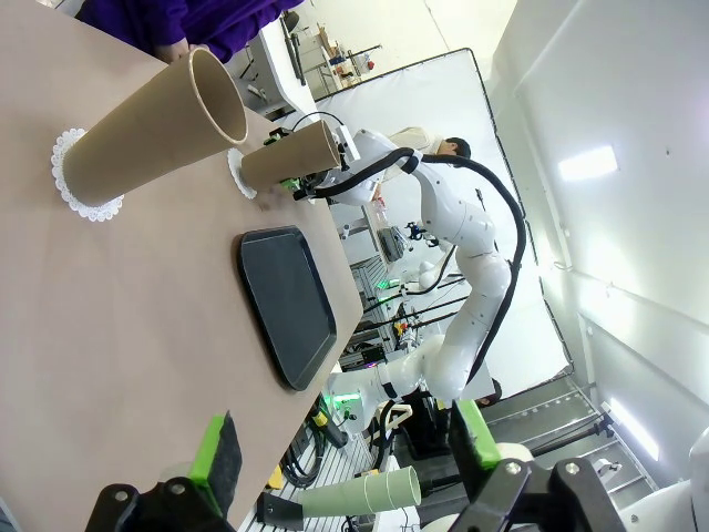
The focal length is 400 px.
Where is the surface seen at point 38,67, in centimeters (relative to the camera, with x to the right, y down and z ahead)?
(-28.8, -19.4, 25.5)

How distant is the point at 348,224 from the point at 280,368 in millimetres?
2760

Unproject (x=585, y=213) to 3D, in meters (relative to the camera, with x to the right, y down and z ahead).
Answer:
(2.155, -0.561, 3.182)

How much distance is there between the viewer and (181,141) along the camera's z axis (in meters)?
0.26

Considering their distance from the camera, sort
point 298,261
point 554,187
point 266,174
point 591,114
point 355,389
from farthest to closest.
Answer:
point 554,187 > point 591,114 > point 355,389 > point 298,261 > point 266,174

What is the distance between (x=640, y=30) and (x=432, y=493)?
376.4 centimetres

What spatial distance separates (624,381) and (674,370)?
2.928 ft

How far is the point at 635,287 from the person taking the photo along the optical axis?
2.54 metres

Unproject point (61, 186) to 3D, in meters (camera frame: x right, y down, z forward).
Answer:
(-0.243, -0.075, 0.274)

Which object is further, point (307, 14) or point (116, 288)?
point (307, 14)

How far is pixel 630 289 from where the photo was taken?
2628 millimetres

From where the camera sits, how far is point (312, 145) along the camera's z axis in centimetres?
65.7

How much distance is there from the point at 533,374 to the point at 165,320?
4.12m

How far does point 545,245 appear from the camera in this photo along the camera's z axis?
13.849ft

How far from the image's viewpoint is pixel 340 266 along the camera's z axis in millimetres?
1210

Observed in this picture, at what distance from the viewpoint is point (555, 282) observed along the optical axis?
13.980ft

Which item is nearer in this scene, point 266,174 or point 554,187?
point 266,174

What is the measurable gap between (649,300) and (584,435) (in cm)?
147.5

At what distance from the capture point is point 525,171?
166.57 inches

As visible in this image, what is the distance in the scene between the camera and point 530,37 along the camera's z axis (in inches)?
120.70

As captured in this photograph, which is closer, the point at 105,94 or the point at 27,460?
the point at 27,460

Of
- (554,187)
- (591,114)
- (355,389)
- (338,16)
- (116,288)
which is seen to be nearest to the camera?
(116,288)

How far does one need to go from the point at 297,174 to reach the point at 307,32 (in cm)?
494.3
